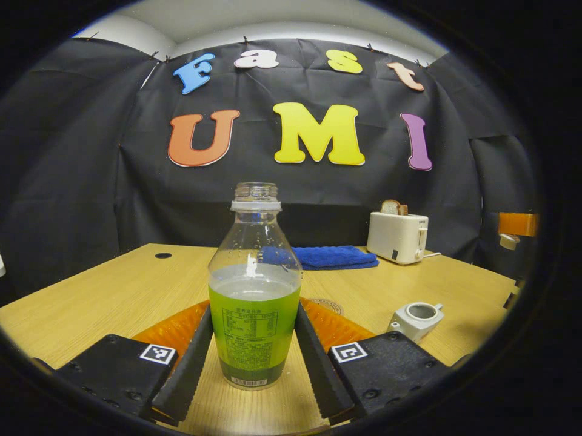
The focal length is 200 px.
front-most of the wooden table seen at (119, 297), the spot at pixel (382, 132) ... the wooden table seen at (119, 297)
the spot at pixel (96, 294) distance from viewpoint ... 182 mm
white toaster (x, y) ... (398, 238)
the spot at pixel (322, 317) → the spot at pixel (140, 291) length ... 329 mm
